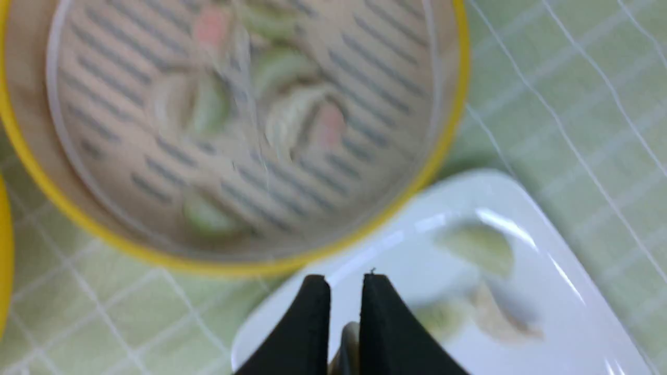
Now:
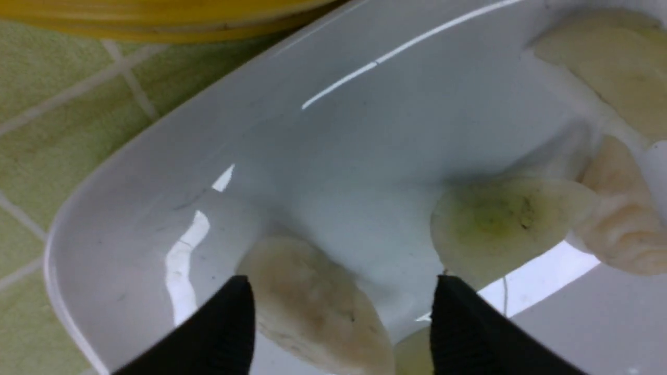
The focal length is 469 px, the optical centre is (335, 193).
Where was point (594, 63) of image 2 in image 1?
[462, 253]
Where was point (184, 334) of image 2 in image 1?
on the gripper
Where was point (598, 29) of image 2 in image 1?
[459, 238]
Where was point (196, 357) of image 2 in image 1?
on the gripper
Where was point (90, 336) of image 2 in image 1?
out of view
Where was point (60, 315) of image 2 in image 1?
out of view
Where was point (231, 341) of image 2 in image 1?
on the gripper
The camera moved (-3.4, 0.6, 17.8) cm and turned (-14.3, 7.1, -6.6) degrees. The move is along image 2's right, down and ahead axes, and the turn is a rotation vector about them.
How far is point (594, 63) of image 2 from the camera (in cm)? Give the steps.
Match in image 1: (462, 253)
Lens distortion: small
With the camera's turn undone = (462, 253) rotated by (14.3, -7.1, 6.6) degrees = (400, 146)
Parallax in x = 400 − 594 = -194 px
Pixels from centre = 400 − 335 = 65 px
Depth = (focal length × move right − pixels from centre × move ahead) / parallax = (469 × (-3.4) − 65 × 17.8) / (-194) = (-1594.6 − 1157) / (-194) = -2751.6 / (-194) = 14.2 cm
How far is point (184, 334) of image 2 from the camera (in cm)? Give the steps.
Match in image 1: it moves with the camera, so can't triangulate
Depth by eye ≈ 8.6 cm
